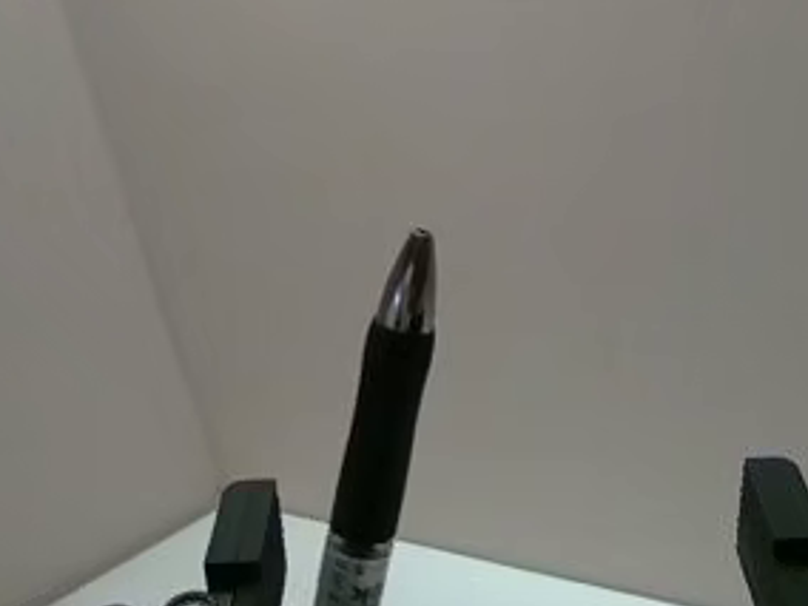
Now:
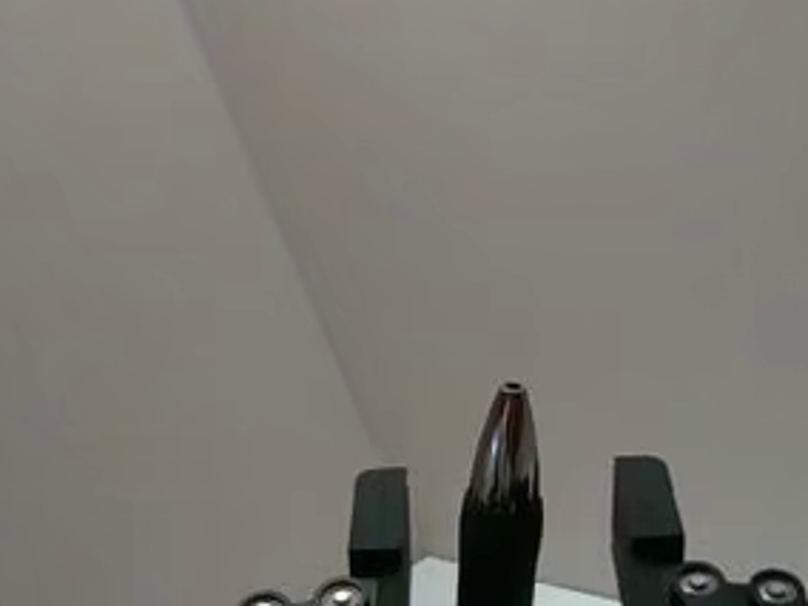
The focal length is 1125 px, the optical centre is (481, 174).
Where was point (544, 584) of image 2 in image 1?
hidden
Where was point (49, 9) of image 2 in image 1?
out of view
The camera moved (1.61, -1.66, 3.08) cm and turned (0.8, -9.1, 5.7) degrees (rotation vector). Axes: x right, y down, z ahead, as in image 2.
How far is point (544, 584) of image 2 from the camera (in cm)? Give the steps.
Match in image 1: hidden, so can't triangulate
Depth ≈ 82.1 cm
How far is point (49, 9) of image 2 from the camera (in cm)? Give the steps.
Match in image 1: out of view, so can't triangulate
Depth ≈ 84.7 cm
